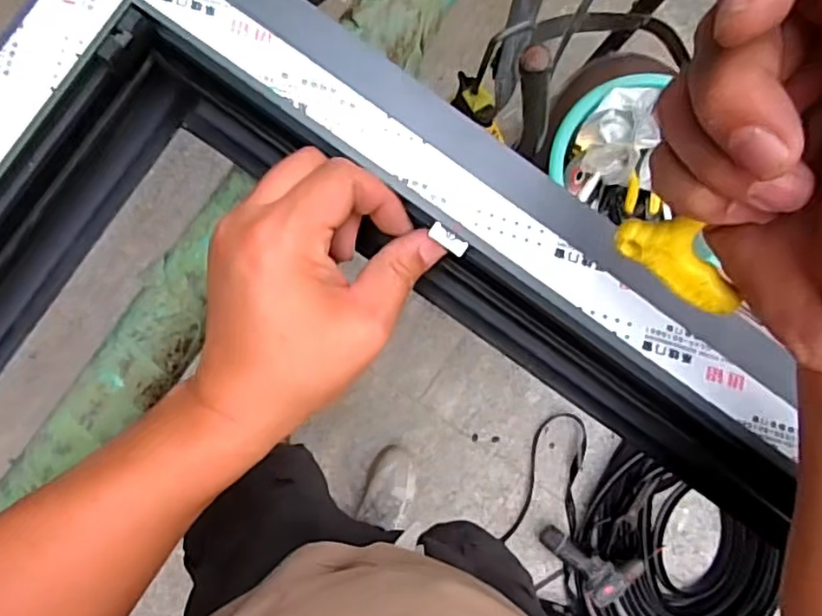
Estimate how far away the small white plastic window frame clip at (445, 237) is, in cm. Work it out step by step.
Edge pixels: (430, 227), (465, 252)
Physical size ≈ 2.1 cm
Size in the image = sqrt((465 - 430)^2 + (252 - 227)^2) = 43 px
Focal length ≈ 630 px
Distance from the camera = focal length * physical size / size in the image = 630 * 2.1 / 43 = 30.8 cm
